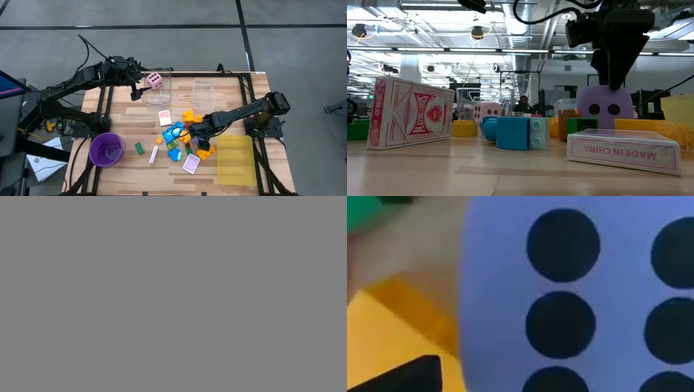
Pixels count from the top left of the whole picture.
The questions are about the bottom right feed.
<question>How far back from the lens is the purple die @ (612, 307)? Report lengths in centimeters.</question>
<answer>9.9 centimeters</answer>
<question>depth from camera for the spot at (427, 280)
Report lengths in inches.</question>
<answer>7.4 inches</answer>
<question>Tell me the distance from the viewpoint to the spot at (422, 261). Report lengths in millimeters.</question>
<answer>187 millimeters</answer>
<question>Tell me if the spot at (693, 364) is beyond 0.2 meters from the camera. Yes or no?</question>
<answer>no</answer>
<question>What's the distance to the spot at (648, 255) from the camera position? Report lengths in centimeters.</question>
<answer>9.6 centimeters</answer>
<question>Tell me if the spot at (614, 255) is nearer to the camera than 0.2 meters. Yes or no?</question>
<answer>yes</answer>
